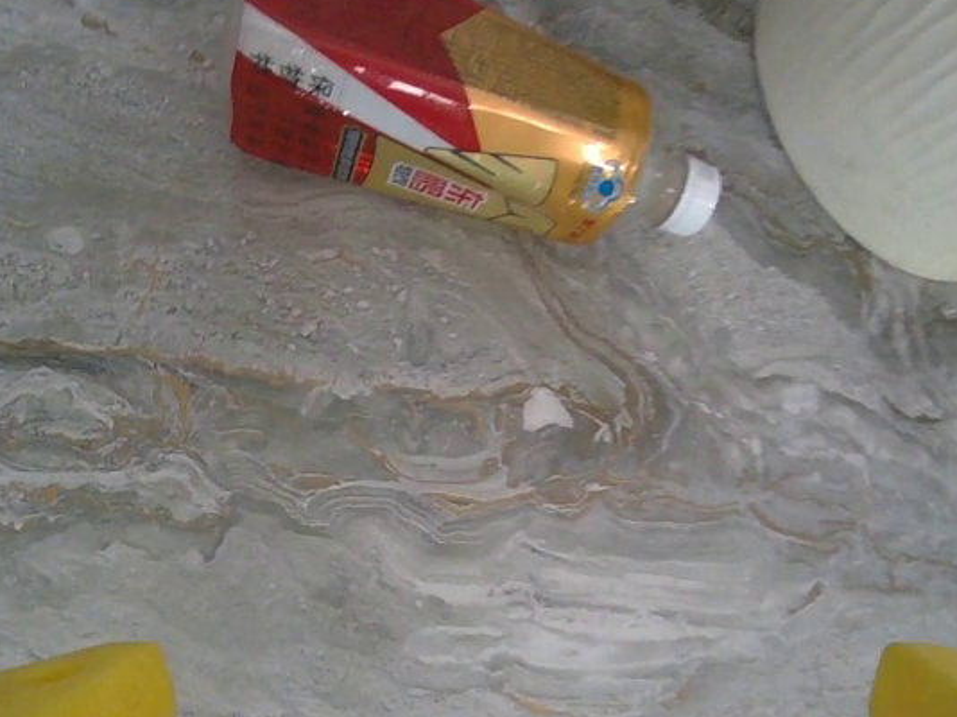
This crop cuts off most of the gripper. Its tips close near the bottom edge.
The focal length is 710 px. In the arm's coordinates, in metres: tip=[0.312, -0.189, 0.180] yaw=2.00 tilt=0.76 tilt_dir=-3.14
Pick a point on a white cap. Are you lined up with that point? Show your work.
White cap: pixel (699, 198)
Spot straight below the gripper: (346, 624)
Offset right in the picture: about 0.121 m
Offset up in the picture: about 0.160 m
Picture right, in the arm's axes = (cos(yaw), sin(yaw)) = (cos(2.00), sin(2.00)) = (-0.416, 0.909)
Picture up, in the arm's axes = (-sin(yaw), cos(yaw)) = (-0.909, -0.416)
Move = offset right * picture right + offset up * picture up = 0.121 * (-0.416, 0.909) + 0.160 * (-0.909, -0.416) = (-0.196, 0.043) m
Goal = tip + move = (0.312, -0.189) + (-0.196, 0.043) = (0.116, -0.146) m
Length of the move = sqrt((-0.196)^2 + 0.043^2) = 0.201 m
Lined up (within 0.02 m)? 0.201 >= 0.02, so no
